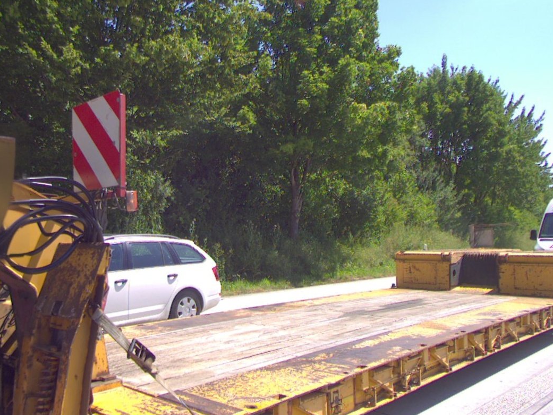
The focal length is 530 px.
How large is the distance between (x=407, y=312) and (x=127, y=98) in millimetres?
5011

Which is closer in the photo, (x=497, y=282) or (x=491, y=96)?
(x=497, y=282)

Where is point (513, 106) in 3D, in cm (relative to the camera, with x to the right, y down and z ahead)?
(1689, -702, 4279)

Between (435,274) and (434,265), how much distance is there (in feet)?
0.48

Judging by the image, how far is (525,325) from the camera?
7210 millimetres

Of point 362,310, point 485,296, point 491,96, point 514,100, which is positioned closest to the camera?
point 362,310

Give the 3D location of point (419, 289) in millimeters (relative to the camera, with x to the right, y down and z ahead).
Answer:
(2304, 1327, 9327)

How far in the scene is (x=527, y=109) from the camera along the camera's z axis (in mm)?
43450

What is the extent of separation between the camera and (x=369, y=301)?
759 centimetres

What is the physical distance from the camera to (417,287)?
32.4ft

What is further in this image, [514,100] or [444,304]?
[514,100]

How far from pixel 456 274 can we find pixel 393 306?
356 centimetres

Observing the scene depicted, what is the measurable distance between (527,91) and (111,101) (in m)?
46.4

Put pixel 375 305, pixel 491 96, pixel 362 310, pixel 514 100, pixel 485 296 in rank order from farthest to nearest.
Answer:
1. pixel 514 100
2. pixel 491 96
3. pixel 485 296
4. pixel 375 305
5. pixel 362 310

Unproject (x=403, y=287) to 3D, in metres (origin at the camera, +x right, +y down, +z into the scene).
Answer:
(2.14, 1.35, 9.68)

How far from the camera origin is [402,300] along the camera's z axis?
25.0 ft

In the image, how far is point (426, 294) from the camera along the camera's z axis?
8.49 m

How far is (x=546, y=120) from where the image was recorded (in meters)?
42.6

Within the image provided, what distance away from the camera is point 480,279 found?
1011 centimetres

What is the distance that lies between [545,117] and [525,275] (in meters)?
37.8

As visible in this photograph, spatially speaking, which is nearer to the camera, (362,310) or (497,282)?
(362,310)

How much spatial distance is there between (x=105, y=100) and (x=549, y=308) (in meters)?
6.85

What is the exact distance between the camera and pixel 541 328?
7368 mm
